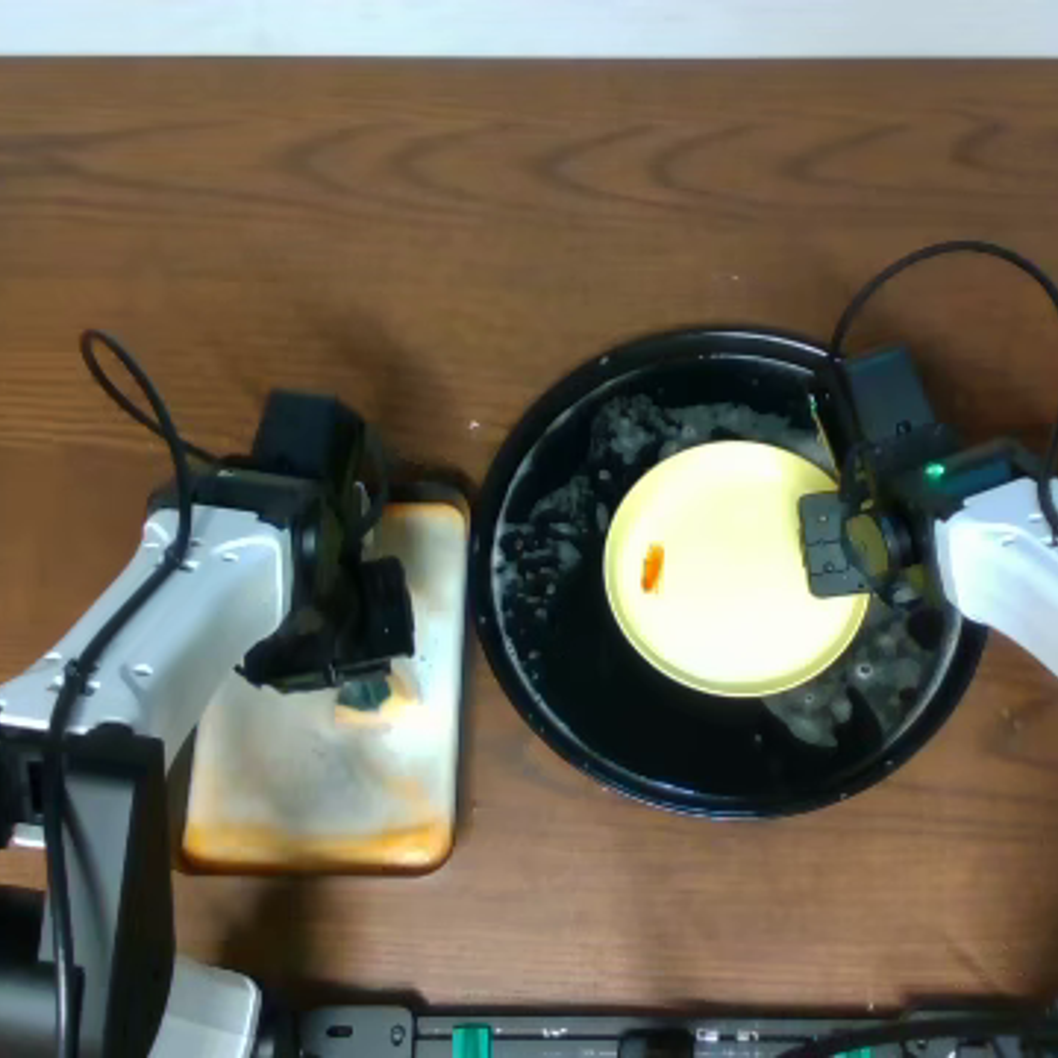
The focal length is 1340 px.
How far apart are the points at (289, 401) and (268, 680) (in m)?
0.180
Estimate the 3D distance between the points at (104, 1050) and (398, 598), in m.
0.391
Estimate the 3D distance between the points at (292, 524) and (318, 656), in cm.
17.4
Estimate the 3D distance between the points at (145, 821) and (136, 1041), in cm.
8.5
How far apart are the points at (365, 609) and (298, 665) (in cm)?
5.4
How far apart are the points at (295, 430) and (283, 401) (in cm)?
1.9
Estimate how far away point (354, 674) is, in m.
0.817
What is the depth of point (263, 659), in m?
0.809
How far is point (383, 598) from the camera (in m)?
0.810
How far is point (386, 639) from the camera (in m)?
0.800
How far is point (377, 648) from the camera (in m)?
0.799
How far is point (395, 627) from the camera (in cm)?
80.2
